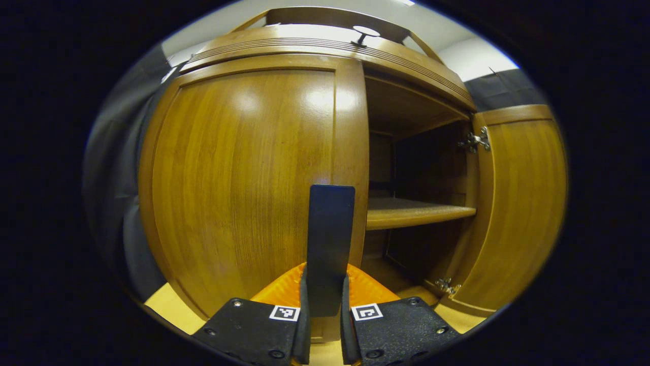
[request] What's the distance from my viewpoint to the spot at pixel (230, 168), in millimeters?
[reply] 125
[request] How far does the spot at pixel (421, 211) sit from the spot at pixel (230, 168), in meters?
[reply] 0.266
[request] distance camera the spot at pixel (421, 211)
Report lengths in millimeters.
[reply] 224
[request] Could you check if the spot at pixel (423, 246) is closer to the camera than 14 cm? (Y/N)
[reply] N
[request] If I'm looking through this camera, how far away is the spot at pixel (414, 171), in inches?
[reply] 16.5
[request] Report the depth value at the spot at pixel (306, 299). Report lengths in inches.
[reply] 3.2
